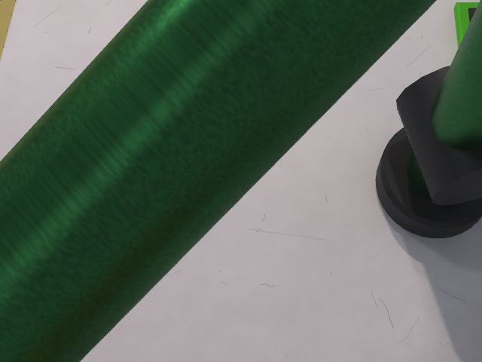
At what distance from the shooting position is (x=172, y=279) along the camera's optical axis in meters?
0.680

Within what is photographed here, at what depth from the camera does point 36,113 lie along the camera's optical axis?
2.414 ft

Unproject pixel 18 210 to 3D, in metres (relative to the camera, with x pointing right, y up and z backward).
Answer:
(-0.058, -0.008, -0.215)

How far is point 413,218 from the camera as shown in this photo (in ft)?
2.180

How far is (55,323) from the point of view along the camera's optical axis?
220 millimetres

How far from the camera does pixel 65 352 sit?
22.8 centimetres

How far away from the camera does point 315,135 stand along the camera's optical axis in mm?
727

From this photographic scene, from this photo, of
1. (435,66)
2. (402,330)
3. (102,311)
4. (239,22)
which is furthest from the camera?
(435,66)

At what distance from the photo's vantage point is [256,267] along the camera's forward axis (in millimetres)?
683

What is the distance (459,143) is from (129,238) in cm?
39.7

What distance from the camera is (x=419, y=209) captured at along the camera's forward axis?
66.4cm

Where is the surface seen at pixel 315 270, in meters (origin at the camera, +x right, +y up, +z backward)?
(0.062, -0.074, -0.682)

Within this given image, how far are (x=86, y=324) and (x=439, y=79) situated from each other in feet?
1.397

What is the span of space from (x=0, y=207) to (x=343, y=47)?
0.324ft

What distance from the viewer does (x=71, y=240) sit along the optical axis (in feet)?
0.696

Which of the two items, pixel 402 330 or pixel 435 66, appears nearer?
pixel 402 330

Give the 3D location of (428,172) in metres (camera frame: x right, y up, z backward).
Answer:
(0.136, 0.006, -0.594)

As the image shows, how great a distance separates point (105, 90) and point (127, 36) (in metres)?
0.016

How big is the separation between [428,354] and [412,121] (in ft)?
0.625

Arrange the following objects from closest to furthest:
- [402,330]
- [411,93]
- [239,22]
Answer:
[239,22] → [411,93] → [402,330]

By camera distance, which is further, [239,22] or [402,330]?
[402,330]

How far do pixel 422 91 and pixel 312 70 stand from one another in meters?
0.407

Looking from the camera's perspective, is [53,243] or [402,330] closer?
[53,243]
